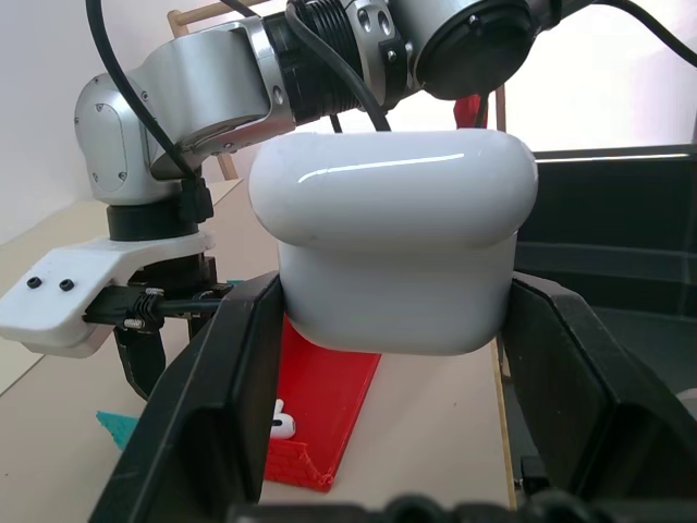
From where this photo was taken, how far away is point (371, 141)? Measure in centimetres.
7.5 centimeters.

How far does the camera sit from point (240, 50)? Measure in centimetres.
20.7 centimeters.

which is deeper point (161, 269) or point (326, 204)
Point (161, 269).

What's the camera depth reading for point (477, 25)? Measure in centimetres.
19.8 centimeters.

